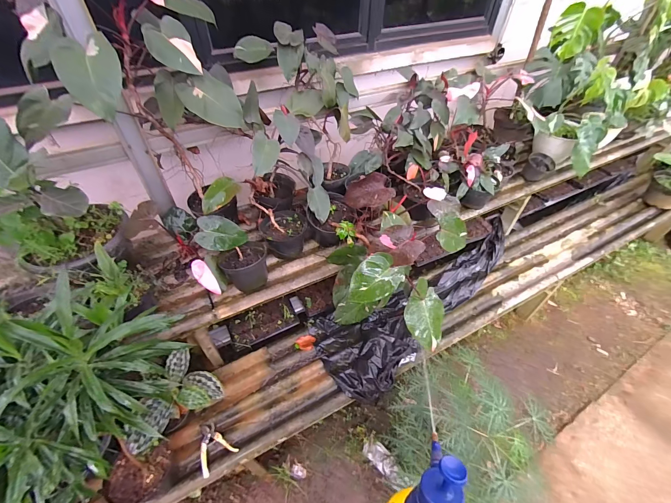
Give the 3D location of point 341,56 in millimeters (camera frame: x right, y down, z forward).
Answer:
(28, -1001, 1550)

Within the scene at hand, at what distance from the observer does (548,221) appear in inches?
75.36

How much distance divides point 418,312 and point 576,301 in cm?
168.9

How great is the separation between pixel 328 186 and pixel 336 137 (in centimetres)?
24.2

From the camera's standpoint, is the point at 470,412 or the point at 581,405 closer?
the point at 470,412

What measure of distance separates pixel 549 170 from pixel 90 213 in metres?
1.976

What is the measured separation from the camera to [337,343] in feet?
4.130

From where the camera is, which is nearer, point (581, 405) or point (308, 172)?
point (308, 172)

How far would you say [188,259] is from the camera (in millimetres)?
1116

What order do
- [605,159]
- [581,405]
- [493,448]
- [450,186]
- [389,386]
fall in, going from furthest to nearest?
[605,159] → [581,405] → [450,186] → [389,386] → [493,448]

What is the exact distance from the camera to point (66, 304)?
1.786ft

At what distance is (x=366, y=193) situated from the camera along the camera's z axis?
1018 millimetres

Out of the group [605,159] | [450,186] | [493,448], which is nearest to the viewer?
[493,448]

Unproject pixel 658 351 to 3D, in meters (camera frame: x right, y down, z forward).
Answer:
(2.019, 0.625, 1.887)

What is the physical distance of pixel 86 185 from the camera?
1.212m

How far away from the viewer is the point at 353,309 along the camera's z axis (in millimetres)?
1139

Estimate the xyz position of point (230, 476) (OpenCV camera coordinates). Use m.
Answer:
(-0.447, 0.959, 1.289)

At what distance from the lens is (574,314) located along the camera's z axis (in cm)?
197.3

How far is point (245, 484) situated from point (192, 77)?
1560 millimetres

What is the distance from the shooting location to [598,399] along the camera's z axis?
4.930 feet

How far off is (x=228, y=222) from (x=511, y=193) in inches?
52.31

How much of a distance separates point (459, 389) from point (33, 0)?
5.107 feet
